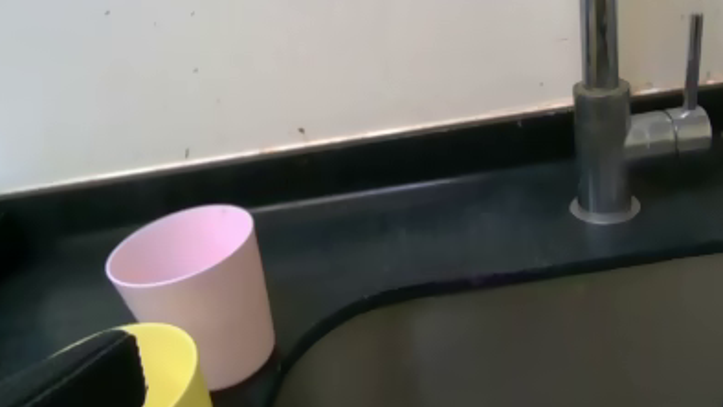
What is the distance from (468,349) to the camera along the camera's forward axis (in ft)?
1.349

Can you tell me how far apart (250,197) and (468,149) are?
0.191 m

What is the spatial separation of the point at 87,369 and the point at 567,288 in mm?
347

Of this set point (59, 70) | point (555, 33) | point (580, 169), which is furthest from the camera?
point (59, 70)

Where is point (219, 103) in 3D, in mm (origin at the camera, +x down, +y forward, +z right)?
(-83, 505, -115)

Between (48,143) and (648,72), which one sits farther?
(48,143)

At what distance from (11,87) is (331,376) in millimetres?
353

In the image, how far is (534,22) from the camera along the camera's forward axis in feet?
1.506

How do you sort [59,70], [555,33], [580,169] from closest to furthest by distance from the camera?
[580,169], [555,33], [59,70]

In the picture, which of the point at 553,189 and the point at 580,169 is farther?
the point at 553,189

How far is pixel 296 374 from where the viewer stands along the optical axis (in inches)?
14.18

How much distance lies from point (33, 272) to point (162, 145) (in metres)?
0.142

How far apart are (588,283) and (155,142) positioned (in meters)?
0.365

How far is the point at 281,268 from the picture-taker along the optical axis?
1.474 ft

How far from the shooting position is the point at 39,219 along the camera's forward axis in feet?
1.804

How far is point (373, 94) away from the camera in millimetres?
494

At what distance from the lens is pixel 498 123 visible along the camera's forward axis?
1.600 ft

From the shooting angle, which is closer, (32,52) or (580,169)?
(580,169)

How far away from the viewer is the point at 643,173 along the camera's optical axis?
455 mm

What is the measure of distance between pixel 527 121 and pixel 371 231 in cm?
15.8

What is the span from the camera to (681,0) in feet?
1.487

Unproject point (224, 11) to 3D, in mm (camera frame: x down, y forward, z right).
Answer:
(-149, 471, -104)

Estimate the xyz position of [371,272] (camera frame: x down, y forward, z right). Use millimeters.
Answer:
(47, 420, 8)
